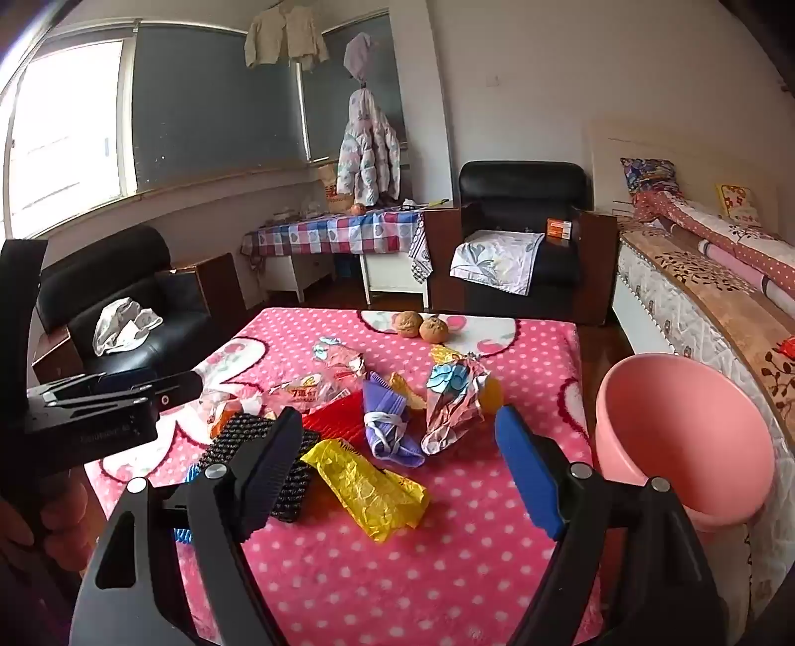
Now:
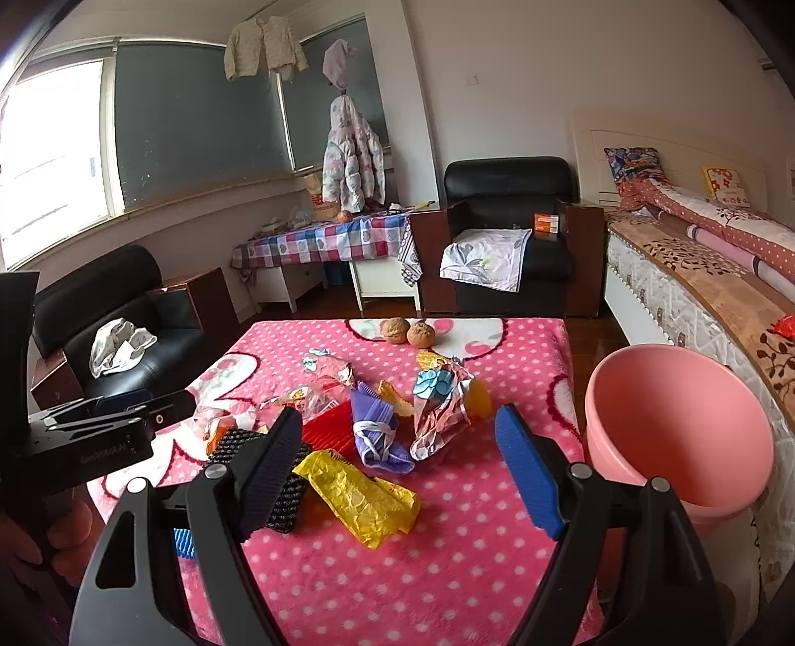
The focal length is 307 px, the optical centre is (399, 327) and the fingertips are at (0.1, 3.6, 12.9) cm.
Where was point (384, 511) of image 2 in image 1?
[394, 504]
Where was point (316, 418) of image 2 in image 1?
[326, 406]
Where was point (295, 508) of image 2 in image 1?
[301, 497]
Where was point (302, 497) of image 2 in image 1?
[308, 486]
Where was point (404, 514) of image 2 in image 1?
[413, 508]
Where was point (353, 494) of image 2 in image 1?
[363, 485]
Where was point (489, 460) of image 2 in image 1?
[499, 458]
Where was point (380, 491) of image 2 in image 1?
[390, 483]
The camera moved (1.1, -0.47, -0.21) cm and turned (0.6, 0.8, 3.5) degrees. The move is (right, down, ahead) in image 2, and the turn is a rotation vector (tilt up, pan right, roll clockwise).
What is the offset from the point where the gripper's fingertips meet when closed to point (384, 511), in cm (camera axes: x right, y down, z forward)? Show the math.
Match in image 1: (394, 504)
Lens distortion: too large to triangulate
Depth by eye ≈ 17.8 cm
Right of the camera ≈ -1.0 cm
Down from the camera ≈ 12.2 cm
From the fingertips = (right, down, depth) − fingertips = (-1.0, 12.2, 17.8) − (0.1, 3.6, 12.9) = (-1.1, 8.6, 4.9) cm
Between the fingers? no
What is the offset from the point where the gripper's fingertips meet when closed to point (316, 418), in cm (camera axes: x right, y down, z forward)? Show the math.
Match in image 1: (326, 406)
Lens distortion: too large to triangulate
Depth by eye ≈ 25.5 cm
Right of the camera ≈ -7.2 cm
Down from the camera ≈ 7.9 cm
From the fingertips = (right, down, depth) − fingertips = (-7.2, 7.9, 25.5) − (0.1, 3.6, 12.9) = (-7.3, 4.3, 12.6) cm
Between the fingers? no
